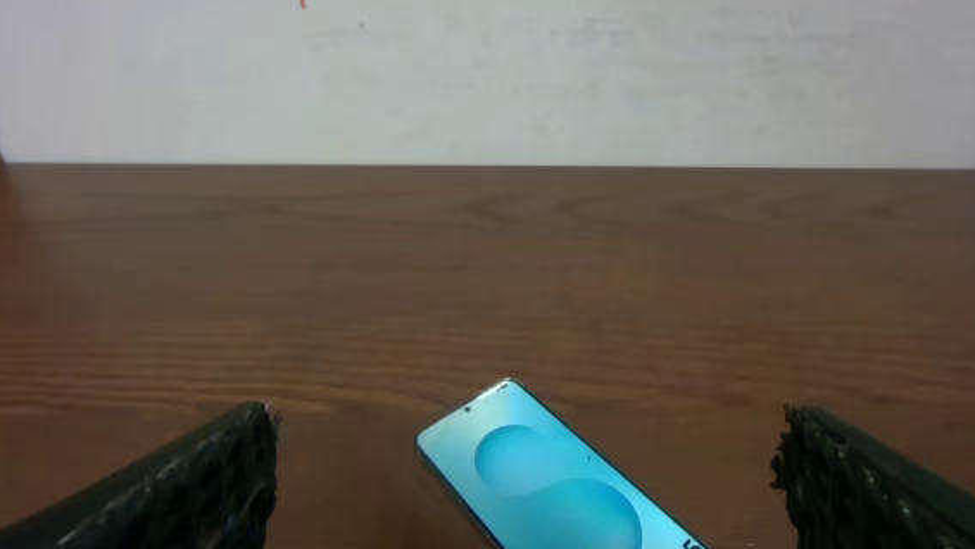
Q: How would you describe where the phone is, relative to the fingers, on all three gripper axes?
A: 1.0 cm to the right, 15.1 cm down and 11.1 cm forward
